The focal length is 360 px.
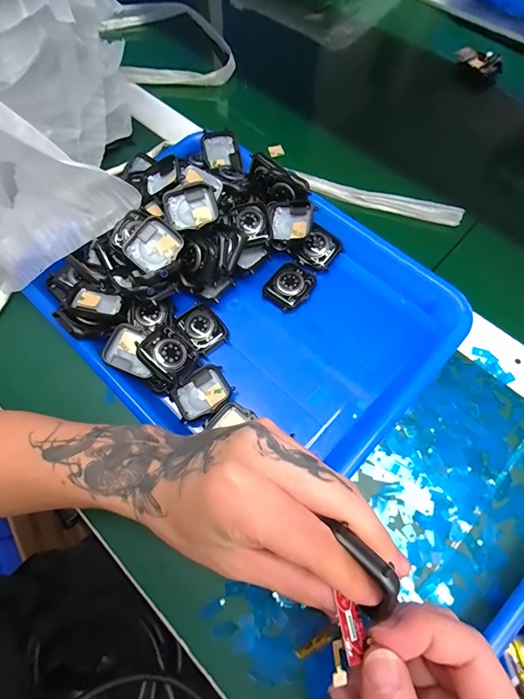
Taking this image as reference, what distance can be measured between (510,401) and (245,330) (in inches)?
8.83

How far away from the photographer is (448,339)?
283 mm

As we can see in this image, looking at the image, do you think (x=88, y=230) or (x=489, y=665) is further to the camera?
(x=88, y=230)

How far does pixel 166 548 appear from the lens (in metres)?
0.26

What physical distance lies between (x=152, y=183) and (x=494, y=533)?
15.97 inches

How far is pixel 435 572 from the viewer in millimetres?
250

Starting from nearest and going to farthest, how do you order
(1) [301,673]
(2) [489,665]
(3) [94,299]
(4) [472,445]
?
(2) [489,665] < (1) [301,673] < (4) [472,445] < (3) [94,299]

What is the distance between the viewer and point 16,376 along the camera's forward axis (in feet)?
1.17

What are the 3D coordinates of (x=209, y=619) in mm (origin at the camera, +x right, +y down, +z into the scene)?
(-35, 184, 245)

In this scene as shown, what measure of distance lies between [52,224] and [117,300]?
77 millimetres

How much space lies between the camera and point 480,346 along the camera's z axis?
30.6 centimetres

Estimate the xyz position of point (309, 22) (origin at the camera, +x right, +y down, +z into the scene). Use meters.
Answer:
(0.085, -0.586, 0.643)

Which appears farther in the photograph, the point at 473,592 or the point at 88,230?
the point at 88,230

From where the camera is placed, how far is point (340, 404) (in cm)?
29.3

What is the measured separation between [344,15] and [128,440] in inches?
31.10

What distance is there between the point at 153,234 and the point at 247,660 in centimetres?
31.6

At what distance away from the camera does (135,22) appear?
49.3cm

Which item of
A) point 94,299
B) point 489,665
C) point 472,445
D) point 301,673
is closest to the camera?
point 489,665

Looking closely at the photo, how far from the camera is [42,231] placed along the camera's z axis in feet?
0.96

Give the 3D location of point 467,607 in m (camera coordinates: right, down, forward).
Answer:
(0.137, 0.172, 0.241)

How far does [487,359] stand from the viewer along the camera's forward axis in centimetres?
30.2

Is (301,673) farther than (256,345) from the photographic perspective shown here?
No

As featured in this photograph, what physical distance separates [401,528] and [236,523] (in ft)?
0.57
